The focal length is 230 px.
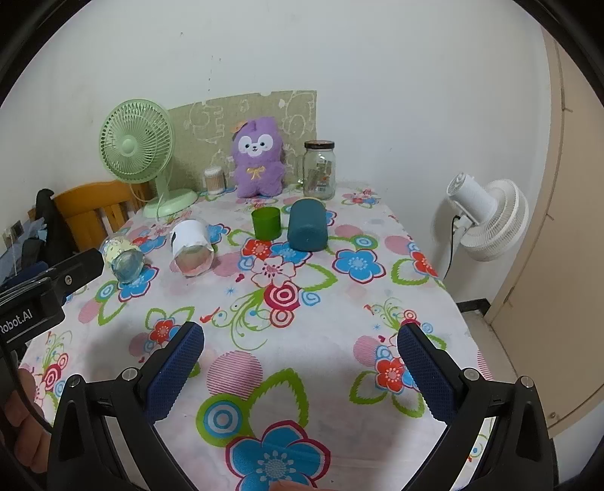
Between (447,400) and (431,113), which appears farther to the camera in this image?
(431,113)

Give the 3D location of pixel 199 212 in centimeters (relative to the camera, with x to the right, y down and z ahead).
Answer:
(-25.3, -11.6, 54.2)

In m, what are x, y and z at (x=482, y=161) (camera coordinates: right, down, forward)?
(0.678, -0.359, 0.611)

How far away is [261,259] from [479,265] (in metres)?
1.095

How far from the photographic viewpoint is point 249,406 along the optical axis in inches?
7.05

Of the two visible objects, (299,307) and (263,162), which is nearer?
(299,307)

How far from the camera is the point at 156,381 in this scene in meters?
0.062

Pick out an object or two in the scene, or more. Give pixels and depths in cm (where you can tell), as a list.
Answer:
- small green cup (266, 222): 39.3 cm
- white floor fan (487, 219): 51.9 cm
- clear yellow-print cup (125, 259)
- dark teal cup (307, 225): 35.6 cm
- white-wrapped cup (191, 246): 29.7 cm

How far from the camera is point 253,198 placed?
23.07 inches

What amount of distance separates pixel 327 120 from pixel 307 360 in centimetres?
61.4

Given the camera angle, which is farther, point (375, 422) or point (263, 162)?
point (263, 162)

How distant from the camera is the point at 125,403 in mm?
46

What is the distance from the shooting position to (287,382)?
20.1 cm

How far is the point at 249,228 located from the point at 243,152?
236 millimetres

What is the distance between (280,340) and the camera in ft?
0.797

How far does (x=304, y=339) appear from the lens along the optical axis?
9.60 inches

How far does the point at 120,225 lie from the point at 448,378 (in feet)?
3.208

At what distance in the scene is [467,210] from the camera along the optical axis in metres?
0.555
